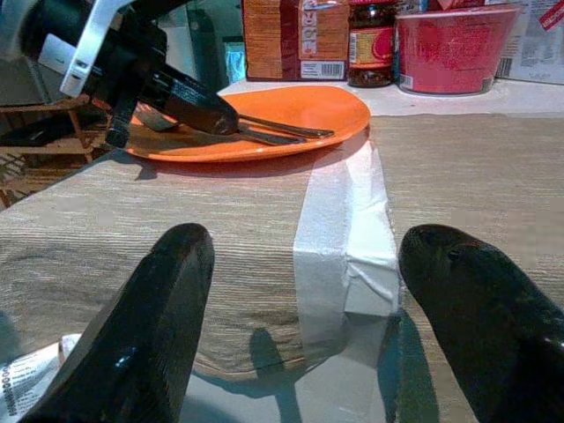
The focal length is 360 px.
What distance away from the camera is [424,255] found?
91 mm

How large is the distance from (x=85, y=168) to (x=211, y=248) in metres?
0.21

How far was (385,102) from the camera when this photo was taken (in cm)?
40.6

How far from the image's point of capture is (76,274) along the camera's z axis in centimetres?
19.4

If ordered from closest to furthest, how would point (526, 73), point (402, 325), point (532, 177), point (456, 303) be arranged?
1. point (456, 303)
2. point (402, 325)
3. point (532, 177)
4. point (526, 73)

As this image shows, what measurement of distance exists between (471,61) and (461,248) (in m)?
0.39

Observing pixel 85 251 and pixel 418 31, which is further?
pixel 418 31

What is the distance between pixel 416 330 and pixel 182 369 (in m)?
0.12

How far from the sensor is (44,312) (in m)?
0.22

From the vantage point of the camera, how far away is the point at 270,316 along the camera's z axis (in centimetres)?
17.5

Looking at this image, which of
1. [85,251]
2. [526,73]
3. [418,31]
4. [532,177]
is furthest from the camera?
[526,73]

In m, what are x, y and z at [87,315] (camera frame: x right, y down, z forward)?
(-0.117, 0.064, 0.212)

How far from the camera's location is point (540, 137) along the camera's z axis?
267 millimetres

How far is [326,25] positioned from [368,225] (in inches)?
16.69

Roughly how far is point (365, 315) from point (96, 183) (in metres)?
0.19

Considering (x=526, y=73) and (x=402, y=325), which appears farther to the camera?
(x=526, y=73)

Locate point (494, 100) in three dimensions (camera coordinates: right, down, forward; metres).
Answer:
(0.229, -0.117, 0.381)

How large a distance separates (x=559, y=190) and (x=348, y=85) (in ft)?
1.18

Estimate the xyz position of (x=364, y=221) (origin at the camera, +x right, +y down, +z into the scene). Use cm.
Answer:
(4.1, 0.6, 17.7)

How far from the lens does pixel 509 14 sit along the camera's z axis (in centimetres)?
36.7

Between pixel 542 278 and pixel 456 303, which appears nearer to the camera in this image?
pixel 456 303

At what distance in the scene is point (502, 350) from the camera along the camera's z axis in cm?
6.4

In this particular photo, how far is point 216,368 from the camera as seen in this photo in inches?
7.98
